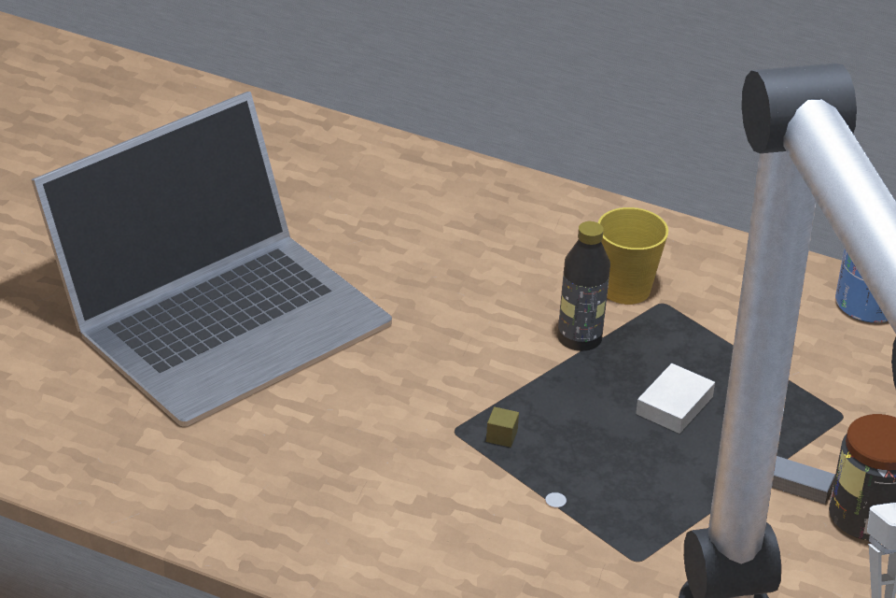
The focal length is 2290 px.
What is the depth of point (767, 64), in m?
4.551
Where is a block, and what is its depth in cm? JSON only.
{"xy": [502, 427], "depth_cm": 267.5}
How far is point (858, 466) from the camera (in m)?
2.537
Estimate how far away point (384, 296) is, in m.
2.907
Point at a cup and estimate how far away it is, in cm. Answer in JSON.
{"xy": [632, 251], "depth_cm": 284.9}
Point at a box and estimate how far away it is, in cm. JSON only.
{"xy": [675, 398], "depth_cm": 273.6}
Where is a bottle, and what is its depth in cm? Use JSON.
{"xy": [584, 291], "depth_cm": 278.0}
